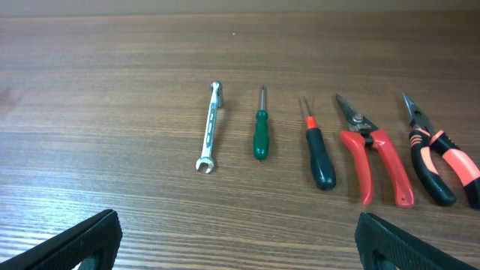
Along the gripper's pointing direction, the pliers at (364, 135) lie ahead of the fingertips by 0.187 meters.
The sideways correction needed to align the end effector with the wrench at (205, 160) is 0.036 meters left.
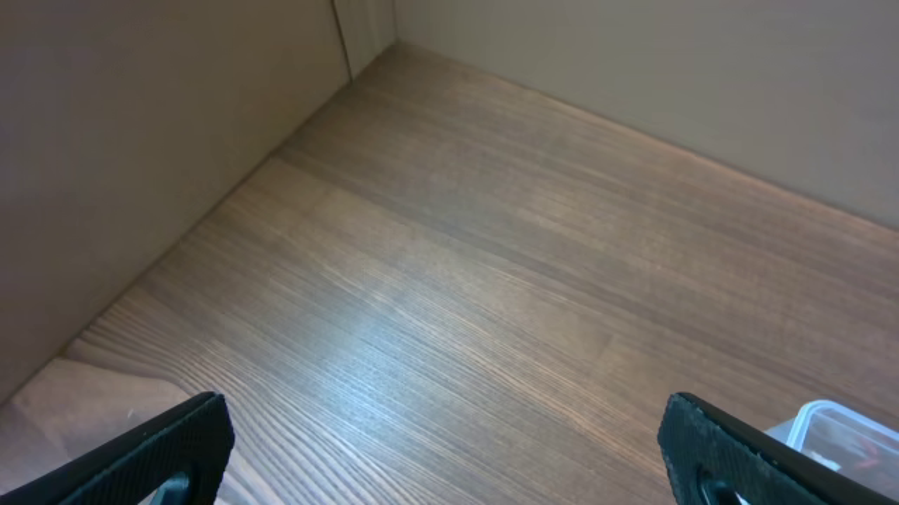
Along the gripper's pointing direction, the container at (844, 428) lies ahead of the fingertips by 0.168 meters.
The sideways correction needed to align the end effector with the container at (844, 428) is 0.287 meters right.
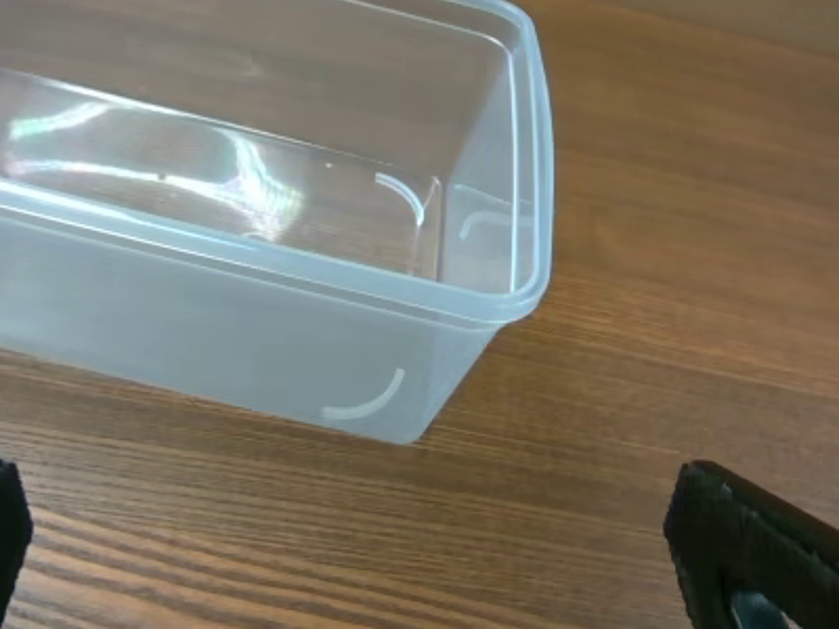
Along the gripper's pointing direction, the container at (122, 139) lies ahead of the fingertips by 0.259 meters.
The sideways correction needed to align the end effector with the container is 0.115 meters left.
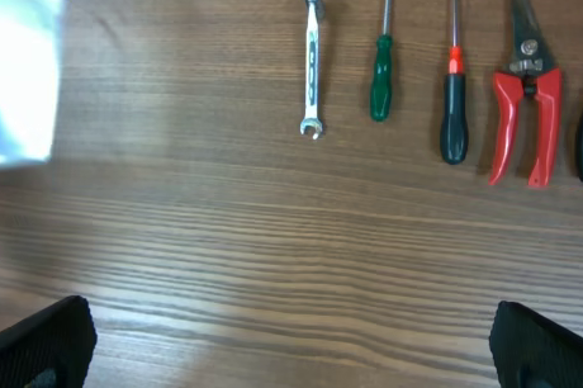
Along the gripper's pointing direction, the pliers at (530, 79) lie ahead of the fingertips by 0.268 meters.
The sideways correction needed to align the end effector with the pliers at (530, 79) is 0.196 meters right.
